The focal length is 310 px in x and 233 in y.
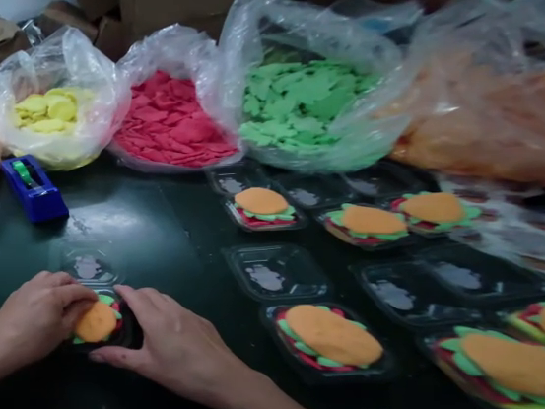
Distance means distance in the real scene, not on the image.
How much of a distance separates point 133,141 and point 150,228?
8.56 inches

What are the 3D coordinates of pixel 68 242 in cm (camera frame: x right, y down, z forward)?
(-21.7, 6.4, 34.7)

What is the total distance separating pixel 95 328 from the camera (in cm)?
25.9

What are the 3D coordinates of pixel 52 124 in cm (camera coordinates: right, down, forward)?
(-36.5, -22.3, 53.1)

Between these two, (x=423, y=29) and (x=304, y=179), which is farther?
(x=423, y=29)

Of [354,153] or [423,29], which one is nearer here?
[354,153]

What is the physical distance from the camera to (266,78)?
27.12 inches

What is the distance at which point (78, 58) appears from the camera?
52.2 centimetres

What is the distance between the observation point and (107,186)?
0.516 metres

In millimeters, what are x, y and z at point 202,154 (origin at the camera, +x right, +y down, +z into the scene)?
(-90, -112, 572)

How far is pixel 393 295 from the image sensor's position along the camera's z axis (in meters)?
0.469

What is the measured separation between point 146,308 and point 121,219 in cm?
20.3

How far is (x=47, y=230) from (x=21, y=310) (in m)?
0.246

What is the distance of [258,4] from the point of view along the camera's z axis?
2.015 ft

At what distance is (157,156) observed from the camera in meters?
0.543

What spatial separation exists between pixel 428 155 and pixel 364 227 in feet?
0.847

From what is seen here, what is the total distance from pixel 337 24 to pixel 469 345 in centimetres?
58.1

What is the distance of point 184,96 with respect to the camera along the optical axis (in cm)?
71.2

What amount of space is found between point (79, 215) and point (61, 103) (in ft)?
1.156

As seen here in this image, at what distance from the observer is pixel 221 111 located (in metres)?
0.608
